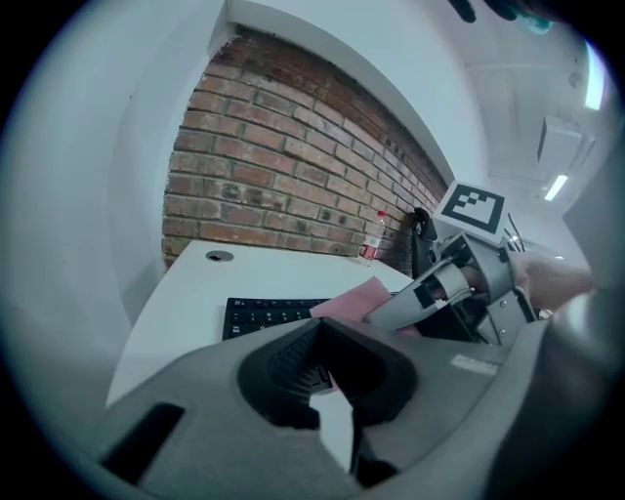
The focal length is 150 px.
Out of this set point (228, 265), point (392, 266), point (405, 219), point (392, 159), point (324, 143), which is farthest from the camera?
point (392, 266)

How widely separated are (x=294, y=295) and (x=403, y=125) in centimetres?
85.9

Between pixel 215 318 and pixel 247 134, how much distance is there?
44.4 cm

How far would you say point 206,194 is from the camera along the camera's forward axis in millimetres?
334

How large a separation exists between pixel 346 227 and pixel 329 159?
26.5 centimetres

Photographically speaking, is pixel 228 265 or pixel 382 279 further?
pixel 382 279

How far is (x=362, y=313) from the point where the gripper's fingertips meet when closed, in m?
0.060

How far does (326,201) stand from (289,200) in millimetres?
138

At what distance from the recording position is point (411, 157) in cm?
65.3

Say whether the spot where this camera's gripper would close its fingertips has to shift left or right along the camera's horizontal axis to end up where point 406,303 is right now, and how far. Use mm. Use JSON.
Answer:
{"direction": "right", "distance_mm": 70}

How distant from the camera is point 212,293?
0.204 m

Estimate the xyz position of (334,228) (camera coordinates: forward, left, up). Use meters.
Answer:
(0.567, -0.071, 0.078)

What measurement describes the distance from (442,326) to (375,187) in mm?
618

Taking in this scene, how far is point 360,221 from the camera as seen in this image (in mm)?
620

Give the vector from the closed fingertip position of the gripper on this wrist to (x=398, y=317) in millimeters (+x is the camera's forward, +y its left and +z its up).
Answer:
(2, -64, -8)

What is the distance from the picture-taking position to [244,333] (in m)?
0.132

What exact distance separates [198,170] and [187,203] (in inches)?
3.72

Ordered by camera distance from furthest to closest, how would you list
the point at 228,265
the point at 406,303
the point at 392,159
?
1. the point at 392,159
2. the point at 228,265
3. the point at 406,303

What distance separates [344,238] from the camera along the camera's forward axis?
0.609 metres

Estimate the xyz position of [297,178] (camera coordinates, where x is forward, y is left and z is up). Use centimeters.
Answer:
(43.7, 5.9, 22.0)

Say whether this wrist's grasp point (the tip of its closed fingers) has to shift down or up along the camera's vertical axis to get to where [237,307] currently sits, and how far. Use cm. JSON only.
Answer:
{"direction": "down", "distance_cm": 2.0}

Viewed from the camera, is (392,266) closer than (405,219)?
No

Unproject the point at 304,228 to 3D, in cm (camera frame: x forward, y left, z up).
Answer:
(50.7, 4.2, 7.0)

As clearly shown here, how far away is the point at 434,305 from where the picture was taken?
9.6 centimetres

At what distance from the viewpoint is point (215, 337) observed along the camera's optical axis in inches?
5.44

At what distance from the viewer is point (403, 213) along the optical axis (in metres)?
0.758
